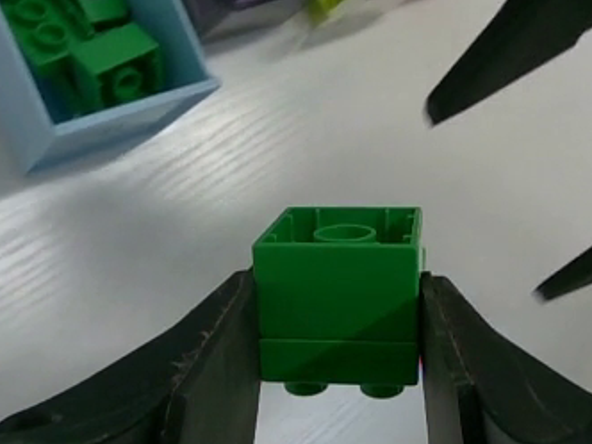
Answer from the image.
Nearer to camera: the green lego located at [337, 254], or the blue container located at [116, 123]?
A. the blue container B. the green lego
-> B.
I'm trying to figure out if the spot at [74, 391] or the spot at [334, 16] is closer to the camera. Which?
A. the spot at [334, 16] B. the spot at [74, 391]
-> B.
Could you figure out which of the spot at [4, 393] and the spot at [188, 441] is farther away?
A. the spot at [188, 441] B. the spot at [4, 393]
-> B.
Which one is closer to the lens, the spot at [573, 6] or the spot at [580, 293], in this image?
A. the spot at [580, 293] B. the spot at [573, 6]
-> B.
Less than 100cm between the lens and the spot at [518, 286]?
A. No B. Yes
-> B.
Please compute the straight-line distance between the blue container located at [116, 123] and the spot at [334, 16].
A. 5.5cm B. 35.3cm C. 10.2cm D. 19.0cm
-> D.
